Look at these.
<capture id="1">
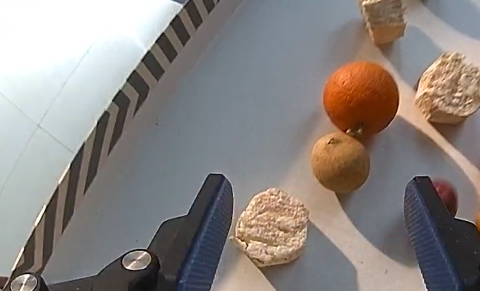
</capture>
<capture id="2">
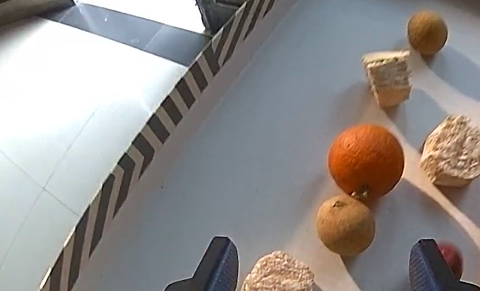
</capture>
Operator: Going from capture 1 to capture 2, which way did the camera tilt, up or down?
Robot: up
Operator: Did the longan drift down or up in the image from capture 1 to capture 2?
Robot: down
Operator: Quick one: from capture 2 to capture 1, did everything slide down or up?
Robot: up
